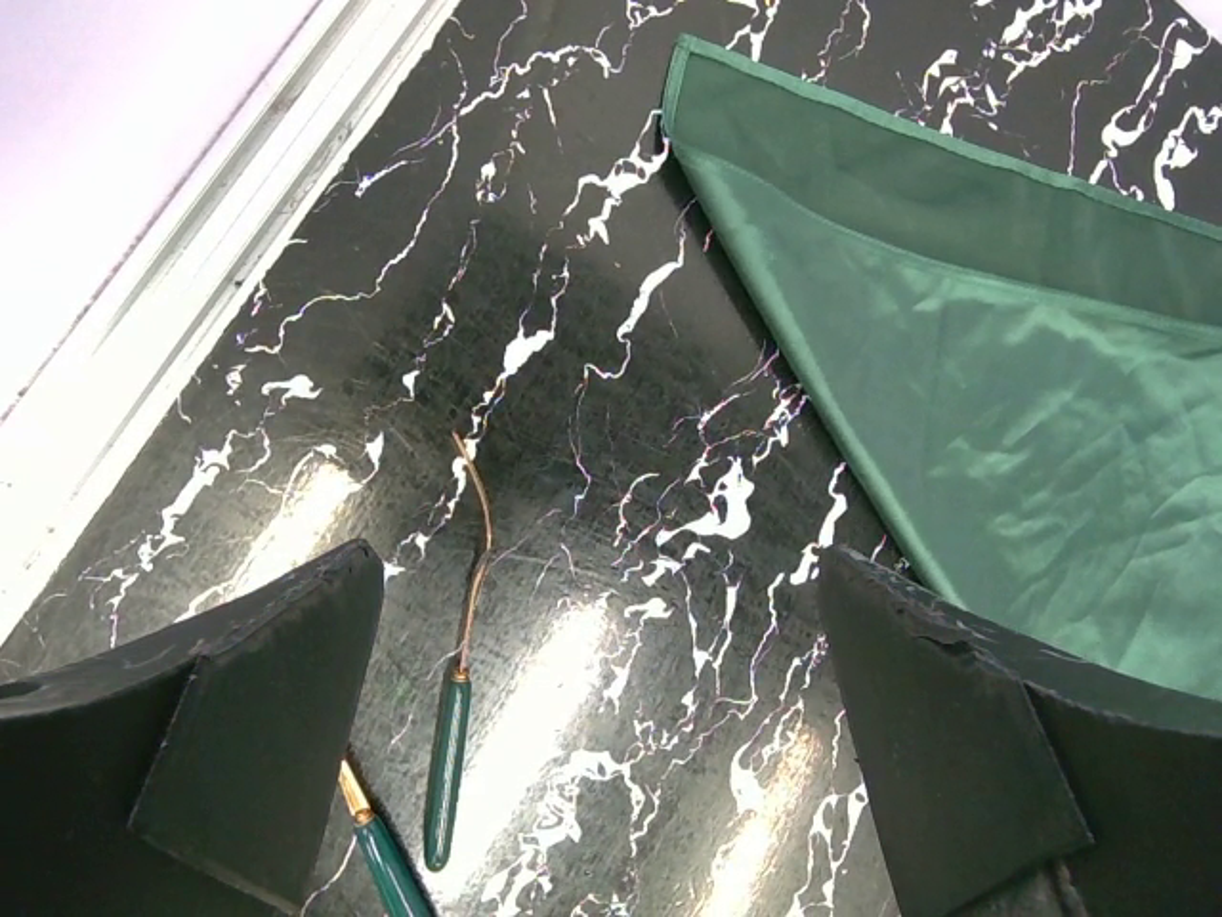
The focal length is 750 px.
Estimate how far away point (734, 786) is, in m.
0.364
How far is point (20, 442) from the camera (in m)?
0.297
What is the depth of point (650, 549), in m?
0.358
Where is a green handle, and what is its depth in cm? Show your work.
Pixel: (455, 696)
Opposite edges: (431, 870), (459, 675)
Apparent span = √((459 − 431)² + (870 − 675)²) = 197 px
Physical span ≈ 8.7 cm
Distance = focal length × physical span / apparent span = 750 × 8.7 / 197 = 33.1 cm
